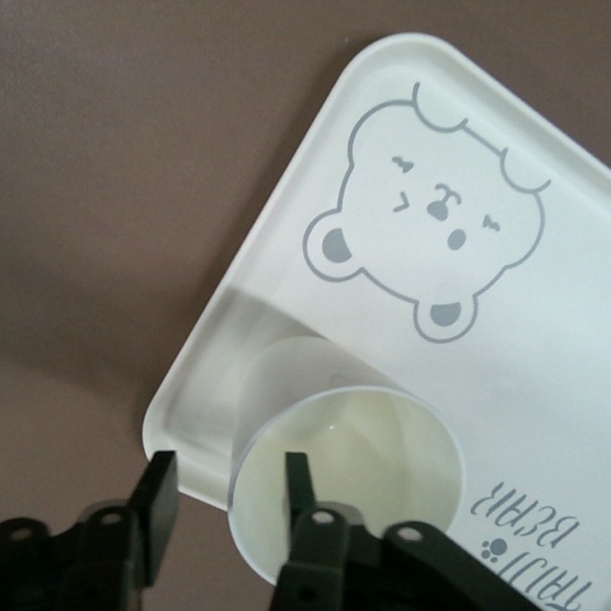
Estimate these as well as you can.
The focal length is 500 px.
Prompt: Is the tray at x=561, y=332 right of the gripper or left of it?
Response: right

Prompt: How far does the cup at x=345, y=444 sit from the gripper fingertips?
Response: 0.081m

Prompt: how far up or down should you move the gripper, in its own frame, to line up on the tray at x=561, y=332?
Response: up 0.045m

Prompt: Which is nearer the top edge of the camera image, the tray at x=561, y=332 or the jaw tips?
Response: the tray at x=561, y=332

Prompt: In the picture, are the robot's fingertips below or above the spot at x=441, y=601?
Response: above

